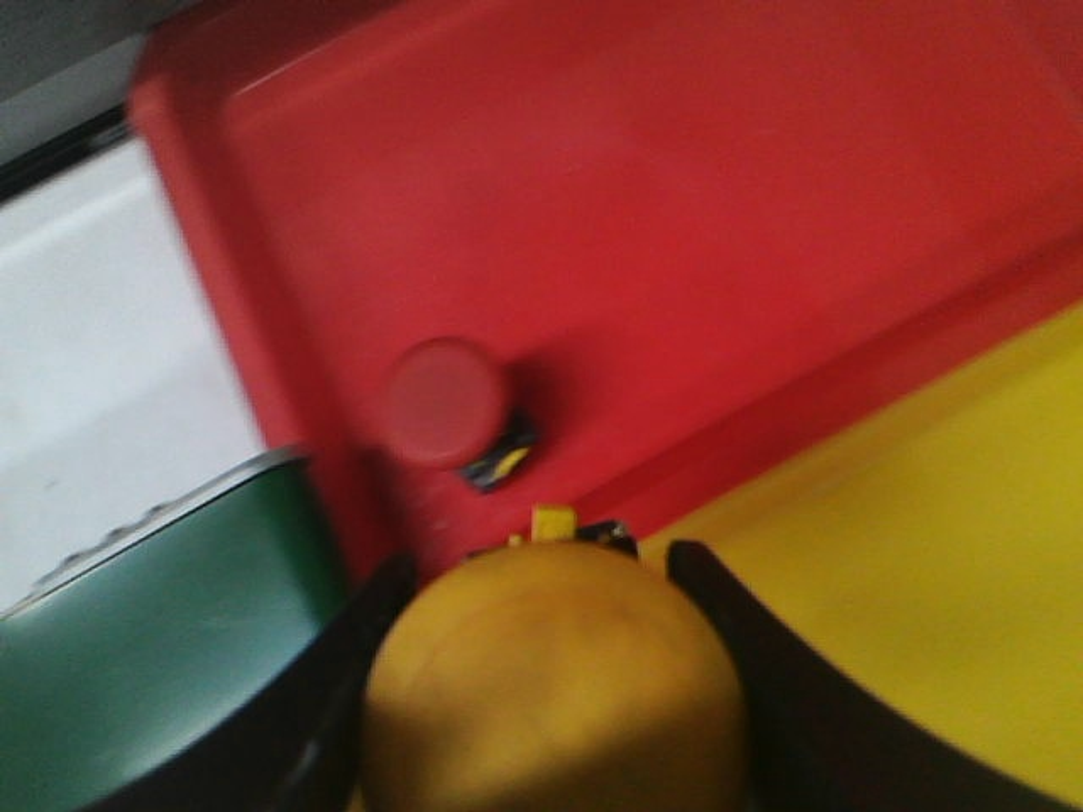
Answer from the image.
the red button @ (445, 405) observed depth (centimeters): 23.4
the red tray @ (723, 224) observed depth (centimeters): 32.0
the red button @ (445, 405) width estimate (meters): 0.036
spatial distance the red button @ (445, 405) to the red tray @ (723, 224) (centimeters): 14.6
